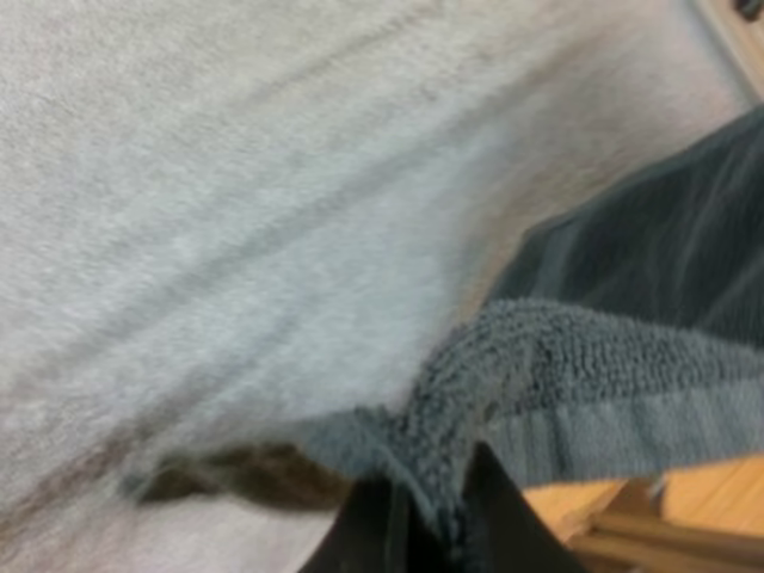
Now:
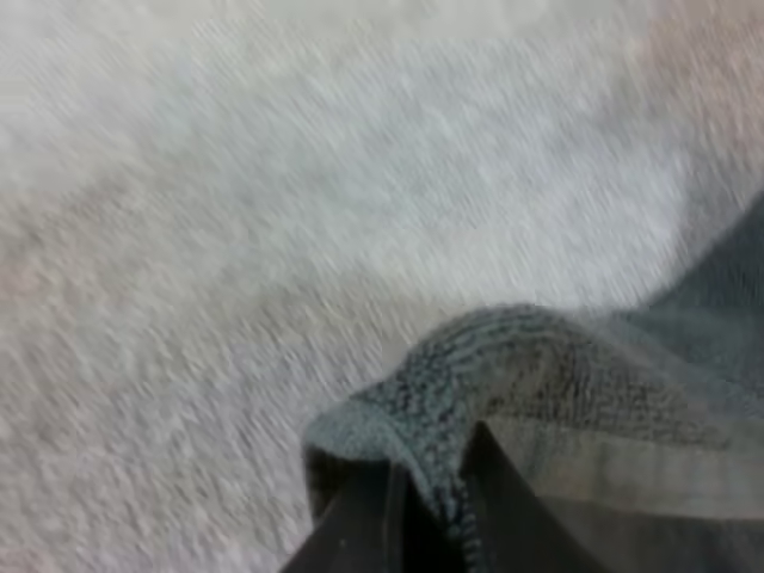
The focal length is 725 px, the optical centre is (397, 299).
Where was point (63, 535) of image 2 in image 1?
out of view
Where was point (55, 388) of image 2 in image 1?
out of view
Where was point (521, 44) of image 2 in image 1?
out of view
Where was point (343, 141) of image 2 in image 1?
out of view
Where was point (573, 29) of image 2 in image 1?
out of view
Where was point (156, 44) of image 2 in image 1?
out of view
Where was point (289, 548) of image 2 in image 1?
out of view
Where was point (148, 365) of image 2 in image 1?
out of view
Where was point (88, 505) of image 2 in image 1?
out of view
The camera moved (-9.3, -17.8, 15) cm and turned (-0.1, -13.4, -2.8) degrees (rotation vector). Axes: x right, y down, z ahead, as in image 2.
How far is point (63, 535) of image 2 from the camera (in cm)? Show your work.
Same point in image 1: out of view, so can't triangulate
Depth ≈ 20.6 cm
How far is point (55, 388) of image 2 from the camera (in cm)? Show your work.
Same point in image 1: out of view, so can't triangulate
Depth ≈ 21.1 cm
